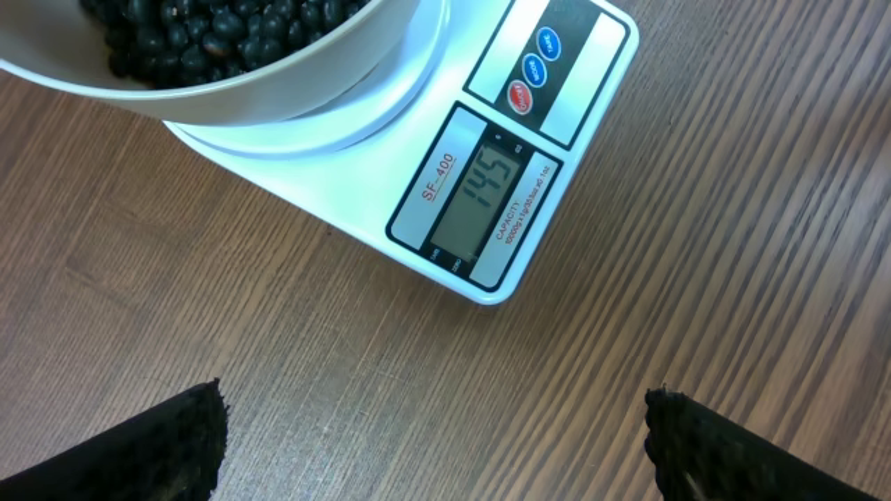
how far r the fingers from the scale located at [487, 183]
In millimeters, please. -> ~125 mm
